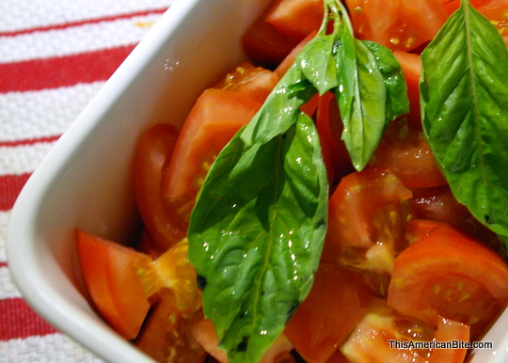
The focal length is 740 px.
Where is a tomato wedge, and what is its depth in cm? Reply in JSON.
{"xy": [203, 143], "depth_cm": 26.2}
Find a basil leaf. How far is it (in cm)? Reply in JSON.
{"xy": [279, 107], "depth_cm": 24.1}
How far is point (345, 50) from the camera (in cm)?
24.8
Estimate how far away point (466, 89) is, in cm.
24.8
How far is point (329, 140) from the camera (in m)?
0.260
